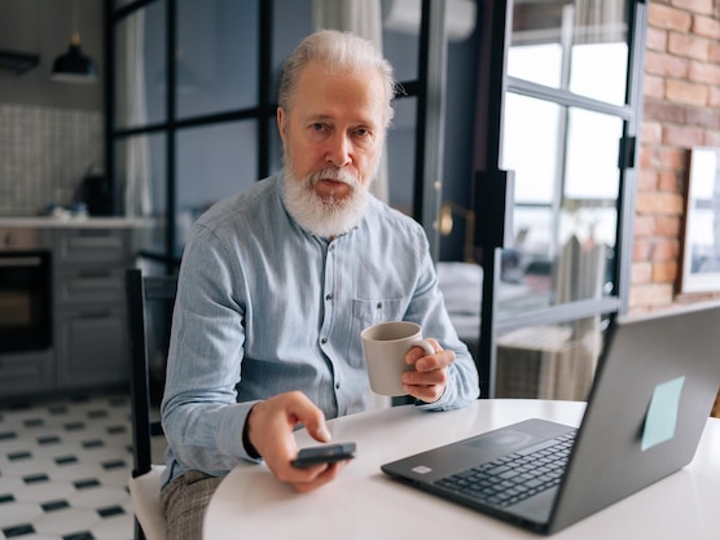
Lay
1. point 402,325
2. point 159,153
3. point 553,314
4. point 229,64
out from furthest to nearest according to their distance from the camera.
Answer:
point 159,153
point 229,64
point 553,314
point 402,325

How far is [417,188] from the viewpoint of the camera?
7.08ft

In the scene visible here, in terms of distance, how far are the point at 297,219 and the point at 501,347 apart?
110 cm

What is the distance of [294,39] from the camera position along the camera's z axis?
9.08 ft

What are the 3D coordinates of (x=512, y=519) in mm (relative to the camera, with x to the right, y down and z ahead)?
(171, 282, 832)

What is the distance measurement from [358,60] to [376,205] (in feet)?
1.18

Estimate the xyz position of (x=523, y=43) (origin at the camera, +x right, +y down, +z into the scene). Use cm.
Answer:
(49, -67, 219)

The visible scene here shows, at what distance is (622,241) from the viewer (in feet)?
8.04

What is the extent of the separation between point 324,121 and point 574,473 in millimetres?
787

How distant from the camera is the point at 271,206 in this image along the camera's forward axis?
55.4 inches

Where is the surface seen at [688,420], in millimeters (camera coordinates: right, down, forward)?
(428, 196, 963)

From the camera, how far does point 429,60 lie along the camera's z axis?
6.89ft

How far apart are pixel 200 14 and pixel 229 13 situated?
0.37 metres

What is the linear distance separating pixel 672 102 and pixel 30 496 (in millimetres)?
2729

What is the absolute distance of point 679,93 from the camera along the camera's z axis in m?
2.61

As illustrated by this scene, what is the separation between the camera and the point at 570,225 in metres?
2.62

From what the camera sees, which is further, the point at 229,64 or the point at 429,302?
the point at 229,64

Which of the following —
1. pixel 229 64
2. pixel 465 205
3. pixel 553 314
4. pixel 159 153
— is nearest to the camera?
pixel 553 314

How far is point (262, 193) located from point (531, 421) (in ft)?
2.14

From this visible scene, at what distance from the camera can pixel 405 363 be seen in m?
1.13

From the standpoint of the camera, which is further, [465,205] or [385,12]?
[465,205]

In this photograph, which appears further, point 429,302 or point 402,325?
point 429,302

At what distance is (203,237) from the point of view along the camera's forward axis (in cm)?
129
